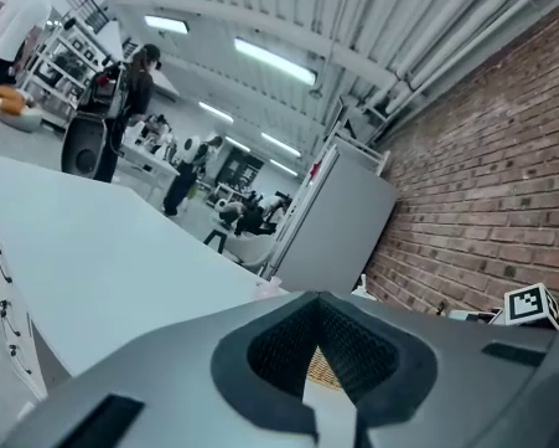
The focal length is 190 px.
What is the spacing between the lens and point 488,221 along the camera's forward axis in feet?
1.400

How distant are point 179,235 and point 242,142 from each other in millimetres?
4317

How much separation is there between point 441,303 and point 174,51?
6034mm

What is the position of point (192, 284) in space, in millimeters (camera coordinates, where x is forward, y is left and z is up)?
(460, 218, -153)

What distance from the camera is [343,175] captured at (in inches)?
42.26

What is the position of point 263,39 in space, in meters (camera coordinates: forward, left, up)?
(1.941, 0.353, 2.576)

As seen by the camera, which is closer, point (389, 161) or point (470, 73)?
point (470, 73)

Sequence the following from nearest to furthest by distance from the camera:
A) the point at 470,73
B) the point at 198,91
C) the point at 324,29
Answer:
1. the point at 470,73
2. the point at 324,29
3. the point at 198,91

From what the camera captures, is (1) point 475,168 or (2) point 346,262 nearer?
(1) point 475,168

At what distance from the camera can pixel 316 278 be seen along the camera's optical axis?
111.9cm

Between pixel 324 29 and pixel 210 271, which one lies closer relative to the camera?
pixel 210 271

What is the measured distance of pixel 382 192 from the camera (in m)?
1.070

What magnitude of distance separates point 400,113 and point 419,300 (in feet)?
7.382

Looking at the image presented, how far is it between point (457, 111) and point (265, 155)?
161.00 inches

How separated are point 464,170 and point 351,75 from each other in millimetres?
2078

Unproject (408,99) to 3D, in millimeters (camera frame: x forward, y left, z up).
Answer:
(1274, -1196, 1174)

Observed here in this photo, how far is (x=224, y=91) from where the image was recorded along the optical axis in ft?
12.571

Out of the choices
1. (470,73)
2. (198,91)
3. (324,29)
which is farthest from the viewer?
(198,91)

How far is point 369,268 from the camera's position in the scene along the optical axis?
115.0cm

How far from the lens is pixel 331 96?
2.474m

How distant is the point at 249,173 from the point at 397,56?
3.911 m

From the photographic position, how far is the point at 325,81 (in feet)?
7.278

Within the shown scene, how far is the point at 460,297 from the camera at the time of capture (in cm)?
45.2
